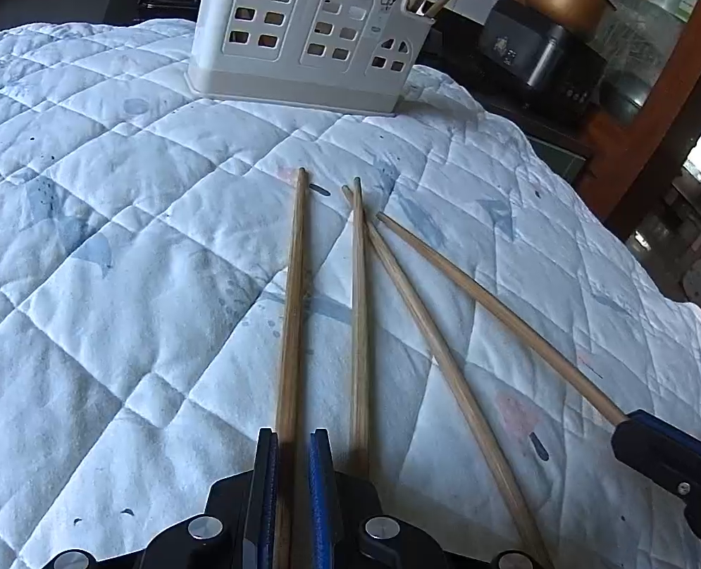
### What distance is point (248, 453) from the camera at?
12.7 centimeters

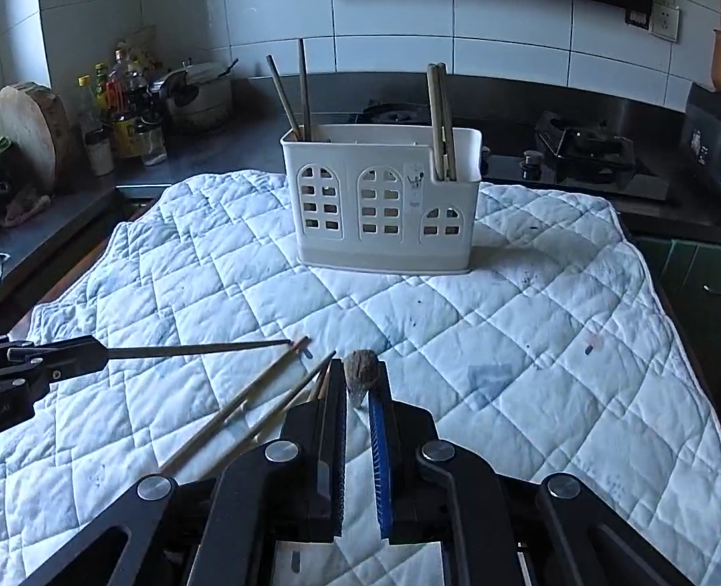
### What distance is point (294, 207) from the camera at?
41.7 centimeters

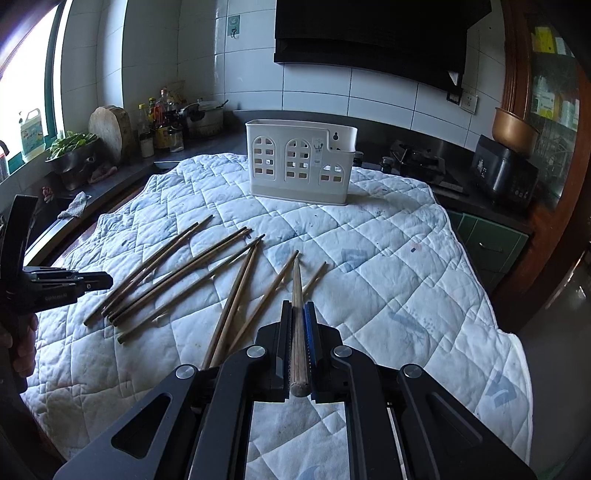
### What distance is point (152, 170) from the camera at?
72.3 centimeters

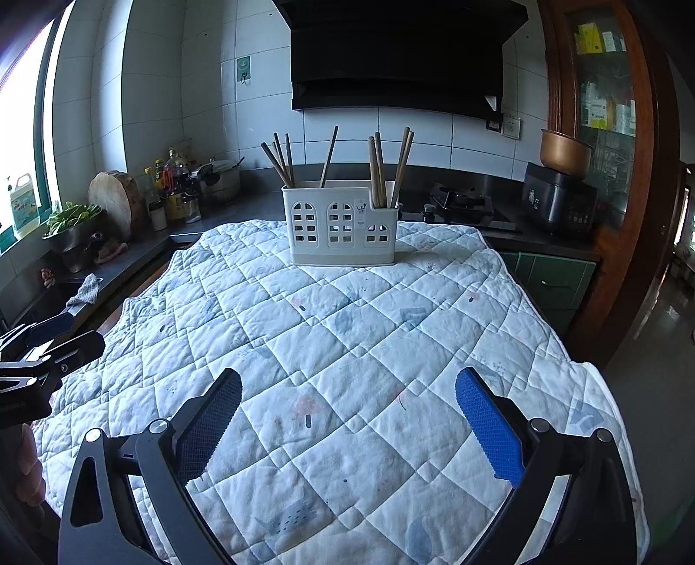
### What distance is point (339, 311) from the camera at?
36.7 centimeters

